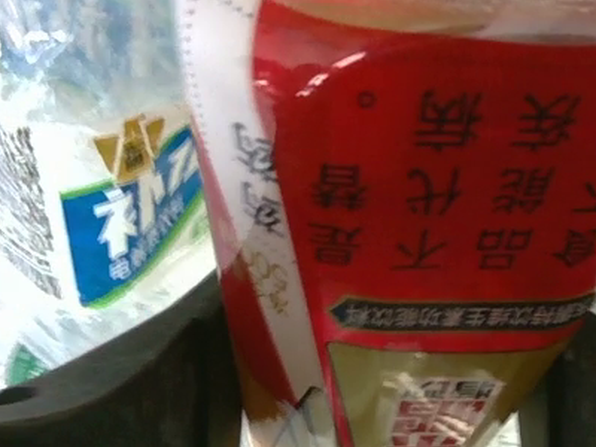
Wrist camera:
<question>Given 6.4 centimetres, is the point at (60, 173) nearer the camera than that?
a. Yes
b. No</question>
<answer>b</answer>
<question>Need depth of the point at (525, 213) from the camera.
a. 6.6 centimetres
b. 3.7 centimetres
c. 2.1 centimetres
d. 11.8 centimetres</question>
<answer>a</answer>
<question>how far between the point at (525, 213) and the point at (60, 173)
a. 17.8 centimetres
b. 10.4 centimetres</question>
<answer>b</answer>
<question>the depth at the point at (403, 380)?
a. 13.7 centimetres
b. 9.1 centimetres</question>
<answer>b</answer>
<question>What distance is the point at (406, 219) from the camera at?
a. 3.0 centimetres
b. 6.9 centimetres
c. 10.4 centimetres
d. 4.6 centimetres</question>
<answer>b</answer>
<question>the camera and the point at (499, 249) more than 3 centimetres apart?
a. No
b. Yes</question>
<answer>b</answer>
